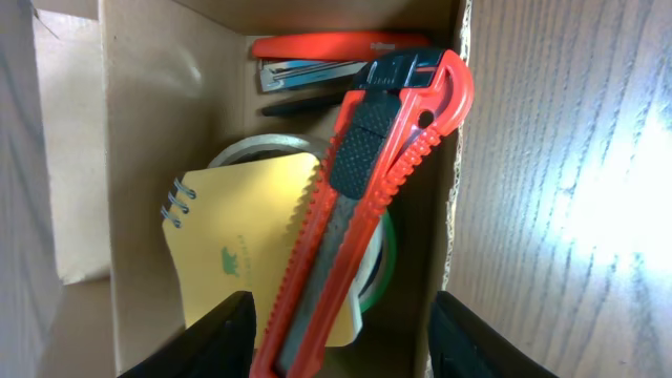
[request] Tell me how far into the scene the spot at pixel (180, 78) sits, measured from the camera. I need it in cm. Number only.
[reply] 17.3
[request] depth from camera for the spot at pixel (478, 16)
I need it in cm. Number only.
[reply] 18.4
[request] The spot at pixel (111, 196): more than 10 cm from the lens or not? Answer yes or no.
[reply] yes
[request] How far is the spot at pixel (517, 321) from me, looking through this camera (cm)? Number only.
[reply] 20.1
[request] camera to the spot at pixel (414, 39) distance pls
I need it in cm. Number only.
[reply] 17.2
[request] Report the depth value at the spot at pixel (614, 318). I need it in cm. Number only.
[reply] 18.6
